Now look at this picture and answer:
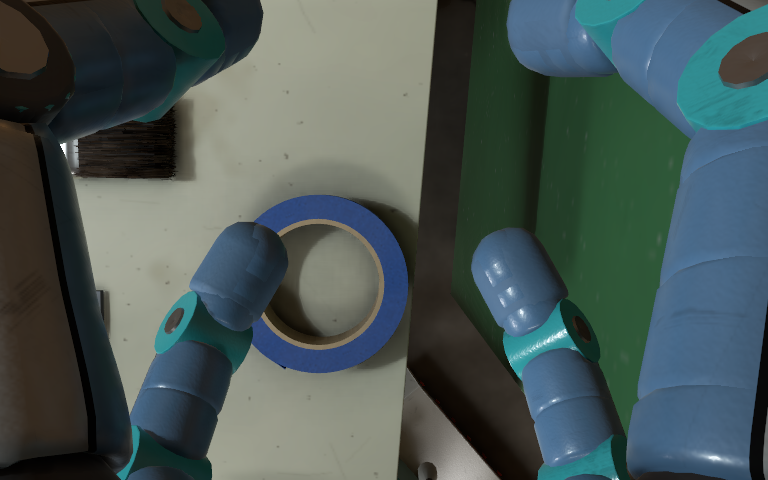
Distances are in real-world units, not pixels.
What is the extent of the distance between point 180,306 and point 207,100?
0.34 m

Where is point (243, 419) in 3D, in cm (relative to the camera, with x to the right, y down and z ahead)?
(-9.4, 12.0, 46.5)

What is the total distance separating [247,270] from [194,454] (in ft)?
0.11

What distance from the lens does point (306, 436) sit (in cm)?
46.7

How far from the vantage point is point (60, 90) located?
0.06 metres

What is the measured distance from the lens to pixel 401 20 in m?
0.45

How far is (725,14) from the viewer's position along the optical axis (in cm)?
7.0

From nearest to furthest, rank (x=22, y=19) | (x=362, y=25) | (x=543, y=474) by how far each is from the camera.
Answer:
(x=22, y=19) < (x=543, y=474) < (x=362, y=25)

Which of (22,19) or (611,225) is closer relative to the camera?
(22,19)

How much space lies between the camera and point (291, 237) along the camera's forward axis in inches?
18.02

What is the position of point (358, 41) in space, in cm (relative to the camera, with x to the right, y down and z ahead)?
(-1.6, -12.8, 45.0)

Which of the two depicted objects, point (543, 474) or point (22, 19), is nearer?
point (22, 19)

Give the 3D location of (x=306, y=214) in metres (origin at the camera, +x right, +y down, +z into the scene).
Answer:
(-0.048, -0.016, 0.432)

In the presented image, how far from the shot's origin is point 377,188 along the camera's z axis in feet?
1.50

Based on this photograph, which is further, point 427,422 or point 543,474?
point 427,422

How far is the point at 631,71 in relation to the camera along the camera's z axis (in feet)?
0.27

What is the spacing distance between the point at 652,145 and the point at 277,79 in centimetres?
23.7

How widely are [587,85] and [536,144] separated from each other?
13.4cm

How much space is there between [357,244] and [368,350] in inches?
2.75

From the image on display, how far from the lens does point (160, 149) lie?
437 mm

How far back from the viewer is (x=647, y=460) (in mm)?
50

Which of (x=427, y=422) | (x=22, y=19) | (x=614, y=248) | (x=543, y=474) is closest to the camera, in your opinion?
(x=22, y=19)

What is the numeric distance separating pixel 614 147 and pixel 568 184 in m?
0.09
